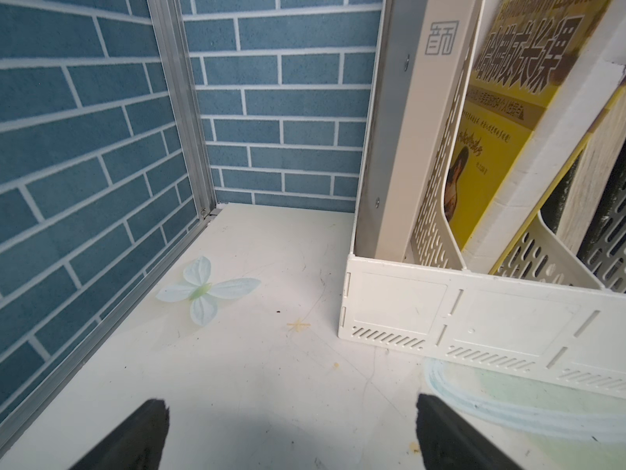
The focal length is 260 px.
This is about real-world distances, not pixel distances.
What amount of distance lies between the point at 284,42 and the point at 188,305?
1.208ft

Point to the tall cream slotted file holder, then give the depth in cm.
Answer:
(493, 325), 21.0 cm

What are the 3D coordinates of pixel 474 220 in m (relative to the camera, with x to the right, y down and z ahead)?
(0.146, -0.011, 0.254)

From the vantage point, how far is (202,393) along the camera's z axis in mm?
204

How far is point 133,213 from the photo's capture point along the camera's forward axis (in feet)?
1.173

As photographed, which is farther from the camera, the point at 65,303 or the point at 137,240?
the point at 137,240

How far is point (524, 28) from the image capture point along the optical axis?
0.255m

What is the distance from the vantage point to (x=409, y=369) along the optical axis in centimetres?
22.9

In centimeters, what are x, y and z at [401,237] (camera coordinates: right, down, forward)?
(6.4, 0.3, 20.0)

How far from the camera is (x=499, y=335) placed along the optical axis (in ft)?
0.700

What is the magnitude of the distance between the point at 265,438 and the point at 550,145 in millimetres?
284

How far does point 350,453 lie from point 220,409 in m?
0.101

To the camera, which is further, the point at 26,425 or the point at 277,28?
the point at 277,28

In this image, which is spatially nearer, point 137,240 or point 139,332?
point 139,332

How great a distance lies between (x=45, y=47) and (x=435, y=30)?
1.108 ft

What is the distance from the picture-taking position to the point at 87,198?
289mm

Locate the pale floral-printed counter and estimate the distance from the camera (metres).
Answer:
(268, 366), 0.225 metres

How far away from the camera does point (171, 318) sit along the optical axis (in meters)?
0.266

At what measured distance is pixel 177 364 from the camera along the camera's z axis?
22.3 cm
